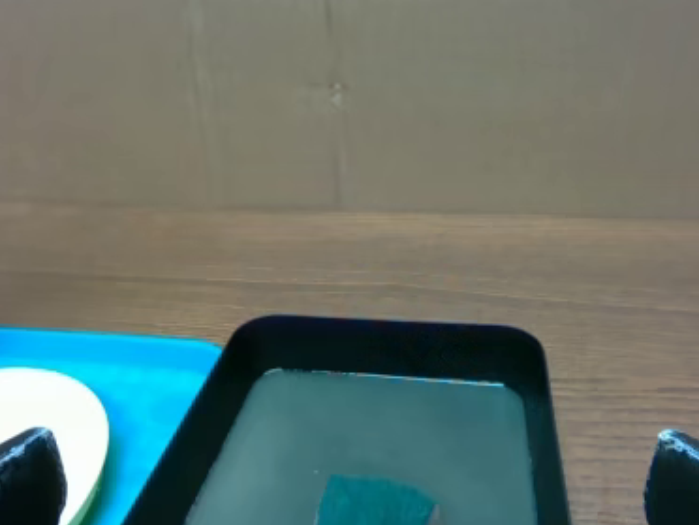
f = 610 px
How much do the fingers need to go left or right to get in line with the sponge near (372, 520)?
Right: 9 mm

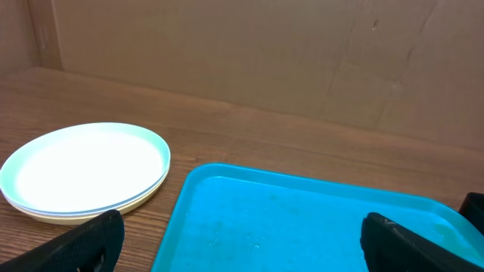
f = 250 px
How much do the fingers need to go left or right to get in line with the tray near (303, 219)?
Right: 79 mm

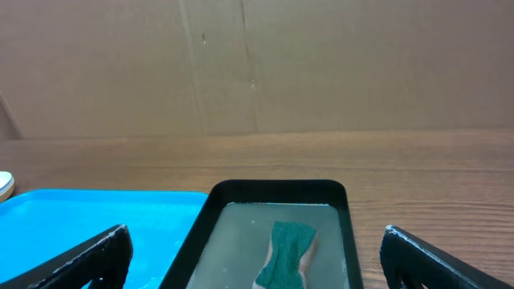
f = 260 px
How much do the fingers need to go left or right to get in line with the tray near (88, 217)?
Left: 274 mm

